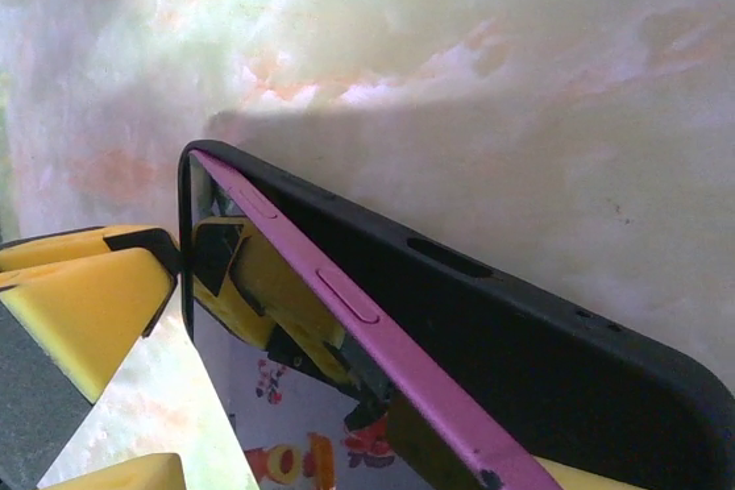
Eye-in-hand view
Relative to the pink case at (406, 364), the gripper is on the left.
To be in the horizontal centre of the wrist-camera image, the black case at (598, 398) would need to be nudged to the left.
